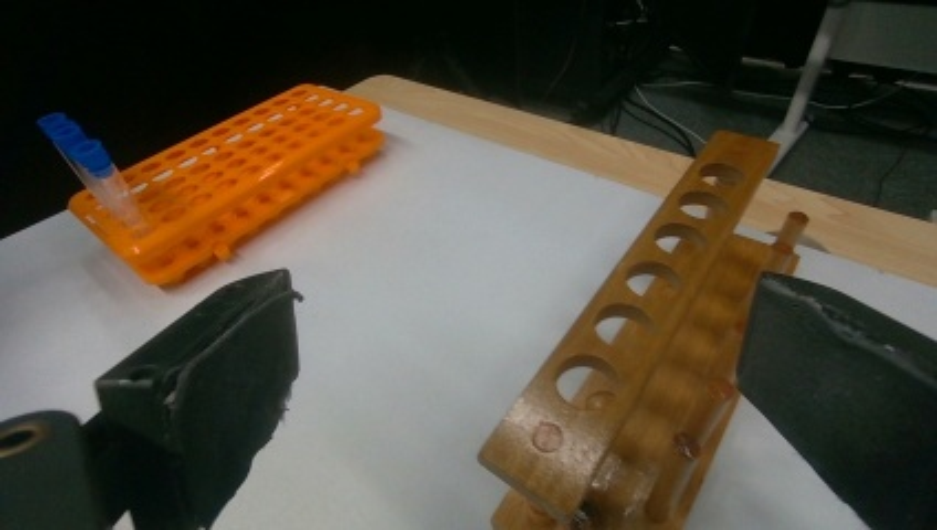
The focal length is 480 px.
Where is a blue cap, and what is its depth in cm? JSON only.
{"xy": [89, 153], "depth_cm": 28.9}
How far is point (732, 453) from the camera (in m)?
0.23
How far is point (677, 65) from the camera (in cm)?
195.1
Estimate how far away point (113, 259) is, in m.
0.40
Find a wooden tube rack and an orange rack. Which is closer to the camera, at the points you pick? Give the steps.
Wooden tube rack: pixel (599, 449), depth ~ 15.5 cm
Orange rack: pixel (226, 182), depth ~ 37.9 cm
Compare the depths: 15.5 < 37.9
Answer: wooden tube rack
